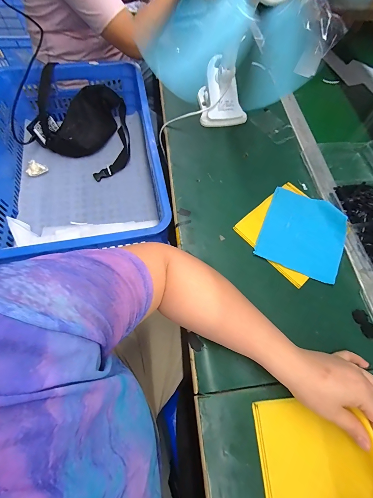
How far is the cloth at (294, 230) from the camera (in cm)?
45.4
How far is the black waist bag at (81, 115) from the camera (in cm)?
75.0
